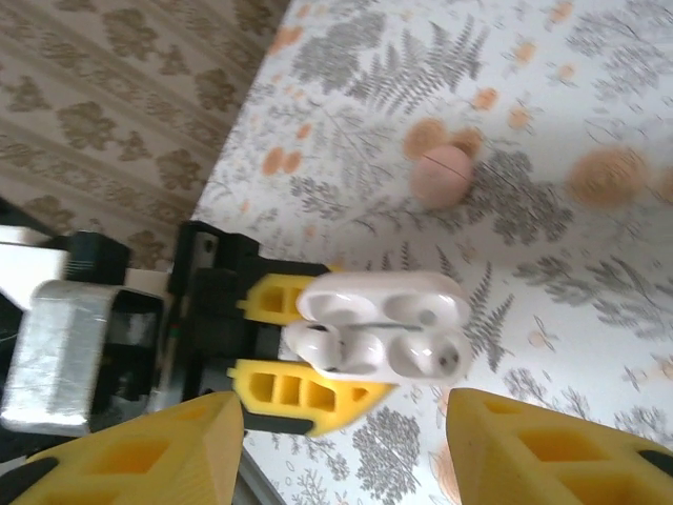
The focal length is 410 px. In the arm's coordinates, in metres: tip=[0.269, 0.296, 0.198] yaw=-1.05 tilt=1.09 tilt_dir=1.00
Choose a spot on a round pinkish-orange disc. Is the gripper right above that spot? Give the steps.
Round pinkish-orange disc: pixel (442, 175)
Where the gripper would land: (571, 431)
Offset right in the picture ≈ -0.038 m
Offset up in the picture ≈ 0.174 m
Picture right, in the arm's axes = (cos(yaw), sin(yaw)) = (cos(-1.05), sin(-1.05)) = (0.498, -0.867)
Picture up, in the arm's axes = (-sin(yaw), cos(yaw)) = (0.867, 0.498)
Move = offset right · picture right + offset up · picture up = -0.038 · (0.498, -0.867) + 0.174 · (0.867, 0.498) = (0.132, 0.120) m
Target = tip + move = (0.269, 0.296) + (0.132, 0.120) = (0.401, 0.416) m
Length of the move = √(0.132² + 0.120²) = 0.178 m
Lined up (within 0.02 m)? 0.178 ≥ 0.02, so no
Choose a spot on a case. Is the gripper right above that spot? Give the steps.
Case: pixel (384, 327)
Where the gripper would land: (571, 431)
Offset right in the picture ≈ -0.017 m
Offset up in the picture ≈ 0.031 m
Picture right, in the arm's axes = (cos(yaw), sin(yaw)) = (cos(-1.05), sin(-1.05)) = (0.498, -0.867)
Picture up, in the arm's axes = (-sin(yaw), cos(yaw)) = (0.867, 0.498)
Move = offset right · picture right + offset up · picture up = -0.017 · (0.498, -0.867) + 0.031 · (0.867, 0.498) = (0.018, 0.030) m
Target = tip + move = (0.269, 0.296) + (0.018, 0.030) = (0.287, 0.326) m
Length of the move = √(0.018² + 0.030²) = 0.035 m
Lined up (within 0.02 m)? 0.035 ≥ 0.02, so no
